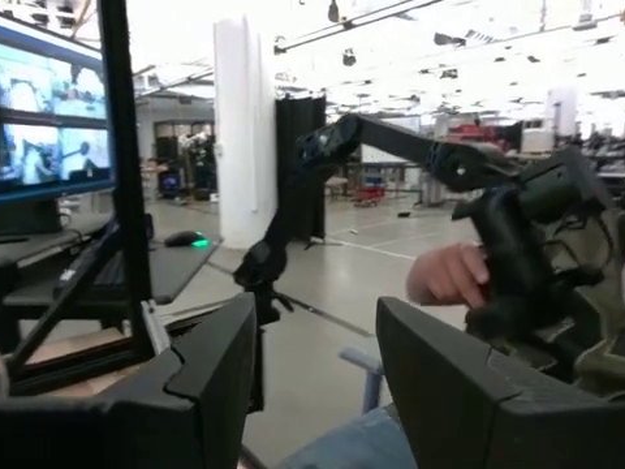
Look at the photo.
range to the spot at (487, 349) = 8 cm.
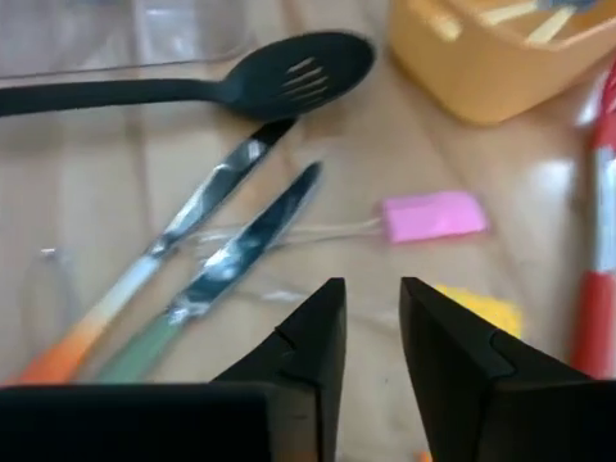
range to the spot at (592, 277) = 21 cm.
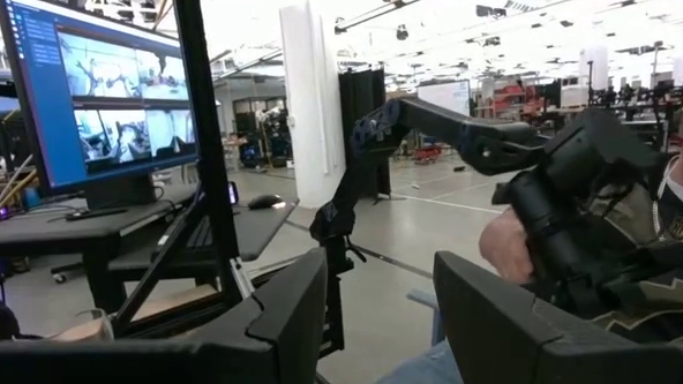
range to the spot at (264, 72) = 481 cm.
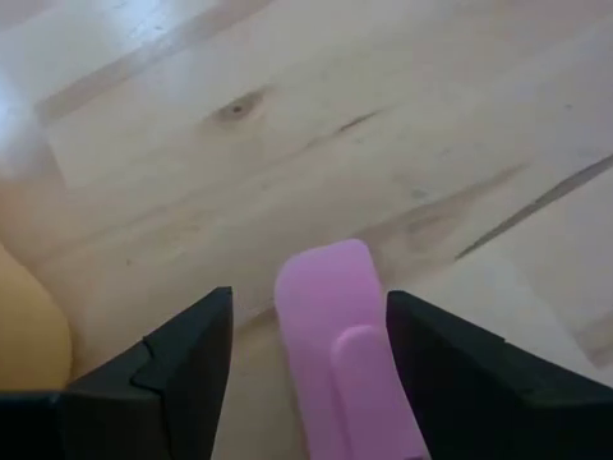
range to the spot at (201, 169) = 14 cm.
